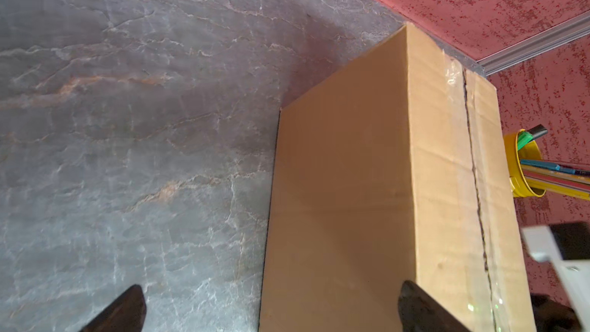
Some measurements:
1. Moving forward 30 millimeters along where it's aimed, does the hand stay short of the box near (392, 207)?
yep
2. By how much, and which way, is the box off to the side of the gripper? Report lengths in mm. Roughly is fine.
right by 71 millimeters
